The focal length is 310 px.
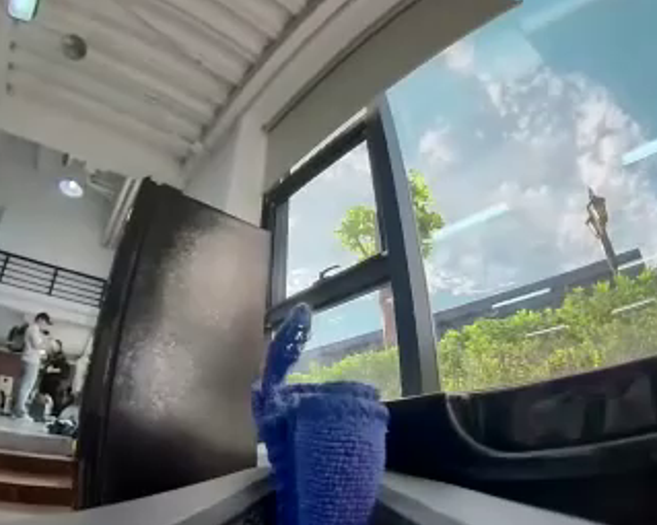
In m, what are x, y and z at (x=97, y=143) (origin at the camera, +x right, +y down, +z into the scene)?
(-2.113, -1.182, 2.446)

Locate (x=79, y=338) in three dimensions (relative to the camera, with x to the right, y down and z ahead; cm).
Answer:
(-583.7, 160.8, 588.2)

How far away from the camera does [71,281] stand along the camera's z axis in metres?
6.17

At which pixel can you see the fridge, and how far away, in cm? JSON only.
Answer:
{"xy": [174, 348], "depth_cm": 63.7}

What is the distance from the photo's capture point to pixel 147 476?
484mm

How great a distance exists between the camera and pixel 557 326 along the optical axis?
74.4 centimetres

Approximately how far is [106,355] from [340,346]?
0.92 m

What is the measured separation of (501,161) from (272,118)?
5.926 ft

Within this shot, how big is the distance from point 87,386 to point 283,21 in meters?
2.46

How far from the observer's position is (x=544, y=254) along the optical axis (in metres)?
0.84

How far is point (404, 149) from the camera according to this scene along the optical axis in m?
1.40

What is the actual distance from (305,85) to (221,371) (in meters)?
2.06

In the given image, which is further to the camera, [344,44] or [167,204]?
[344,44]

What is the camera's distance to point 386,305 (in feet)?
3.88

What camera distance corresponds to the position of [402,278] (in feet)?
3.50

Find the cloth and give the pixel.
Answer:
(318, 503)

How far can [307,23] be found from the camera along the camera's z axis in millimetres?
1808

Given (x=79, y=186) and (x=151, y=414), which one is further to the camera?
(x=79, y=186)

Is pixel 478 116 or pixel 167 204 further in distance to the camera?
pixel 478 116
